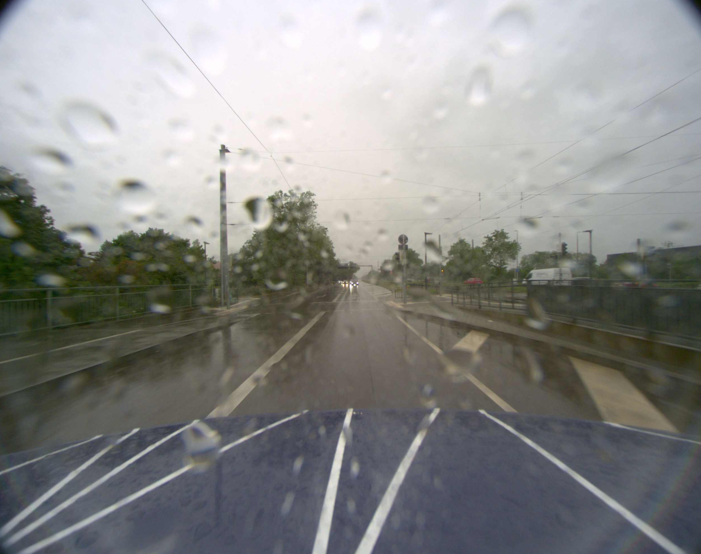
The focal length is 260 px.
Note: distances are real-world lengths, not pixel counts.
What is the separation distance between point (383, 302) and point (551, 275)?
72.0ft

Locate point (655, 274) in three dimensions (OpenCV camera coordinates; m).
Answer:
(93.17, -0.68, 77.99)

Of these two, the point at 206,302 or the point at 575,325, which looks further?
the point at 206,302

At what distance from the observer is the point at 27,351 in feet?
20.3

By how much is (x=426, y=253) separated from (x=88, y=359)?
17.2 metres

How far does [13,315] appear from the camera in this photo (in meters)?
7.18

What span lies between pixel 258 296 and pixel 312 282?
34.7m

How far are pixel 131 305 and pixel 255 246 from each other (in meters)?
66.6

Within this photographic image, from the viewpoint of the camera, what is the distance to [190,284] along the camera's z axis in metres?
14.9

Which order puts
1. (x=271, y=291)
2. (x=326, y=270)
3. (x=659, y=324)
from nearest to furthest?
1. (x=659, y=324)
2. (x=271, y=291)
3. (x=326, y=270)

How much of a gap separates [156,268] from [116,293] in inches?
136

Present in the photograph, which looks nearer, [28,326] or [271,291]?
[28,326]

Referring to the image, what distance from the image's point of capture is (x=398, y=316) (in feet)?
36.6

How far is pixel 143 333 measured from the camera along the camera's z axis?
26.7 ft

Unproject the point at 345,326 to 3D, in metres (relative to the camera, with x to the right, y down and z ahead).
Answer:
(-0.18, 1.69, 8.83)

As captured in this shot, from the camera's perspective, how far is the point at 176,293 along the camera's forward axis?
14.6 m

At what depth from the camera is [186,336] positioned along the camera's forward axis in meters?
7.68

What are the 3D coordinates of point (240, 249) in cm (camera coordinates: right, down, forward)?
(-3088, -763, 7266)

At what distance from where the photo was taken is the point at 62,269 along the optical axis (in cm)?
1241

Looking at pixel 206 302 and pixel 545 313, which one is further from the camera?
pixel 206 302

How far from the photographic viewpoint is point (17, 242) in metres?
12.1

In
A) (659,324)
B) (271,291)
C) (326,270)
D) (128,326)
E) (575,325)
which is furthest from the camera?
(326,270)

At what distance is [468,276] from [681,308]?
254 feet
